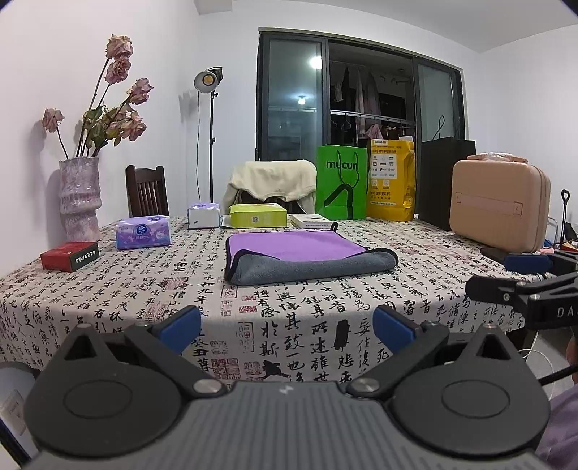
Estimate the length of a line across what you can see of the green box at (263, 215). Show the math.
Real span ~ 16.9 cm
Endpoints: (229, 217), (287, 214)
Span in the image = sqrt((287 - 229)**2 + (217 - 214)**2) = 58 px
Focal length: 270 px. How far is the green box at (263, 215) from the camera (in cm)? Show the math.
Distance = focal length * real span / span in the image = 270 * 16.9 / 58 = 78.7 cm
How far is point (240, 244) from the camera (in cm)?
58.7
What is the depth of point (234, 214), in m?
0.779
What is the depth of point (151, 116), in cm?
124.1
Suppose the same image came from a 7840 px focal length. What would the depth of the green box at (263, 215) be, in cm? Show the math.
Distance = focal length * real span / span in the image = 7840 * 16.9 / 58 = 2284.4 cm
